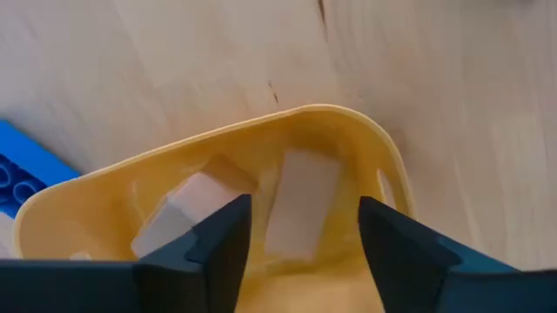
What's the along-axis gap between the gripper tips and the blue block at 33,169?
3.7 centimetres

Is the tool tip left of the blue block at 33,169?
No

